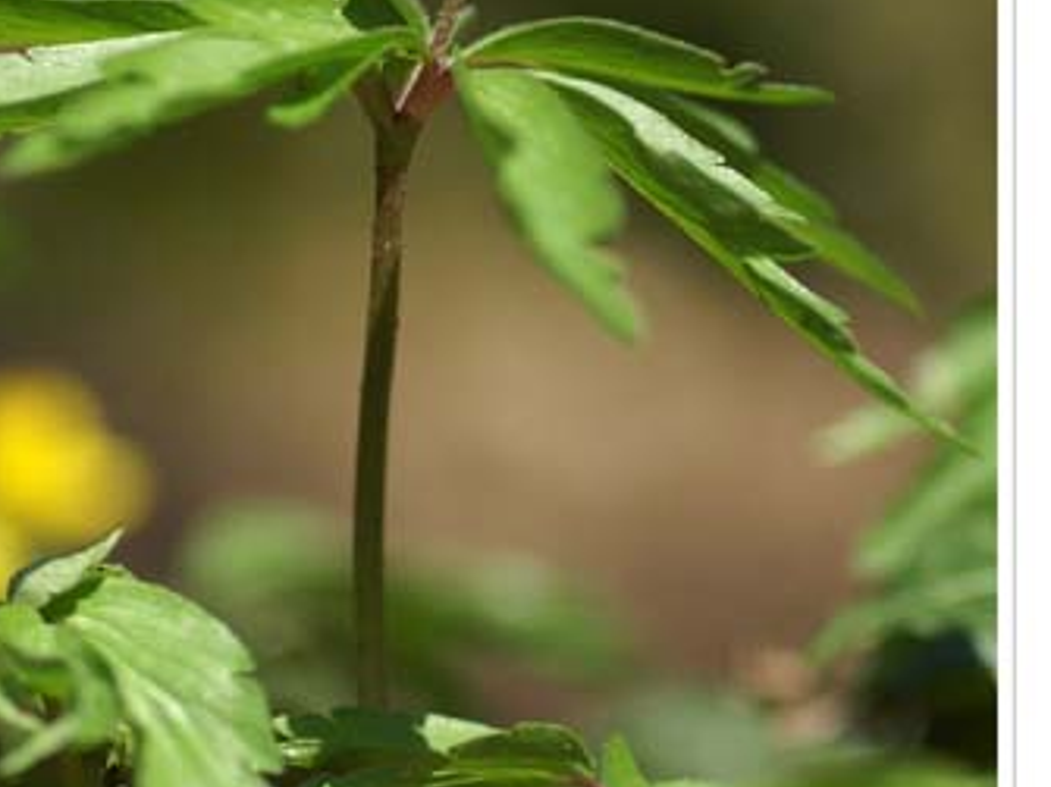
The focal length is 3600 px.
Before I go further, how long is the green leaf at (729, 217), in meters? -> About 0.040 m
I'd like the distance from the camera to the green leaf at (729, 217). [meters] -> About 0.272 m
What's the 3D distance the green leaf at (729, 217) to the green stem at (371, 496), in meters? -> About 0.038 m
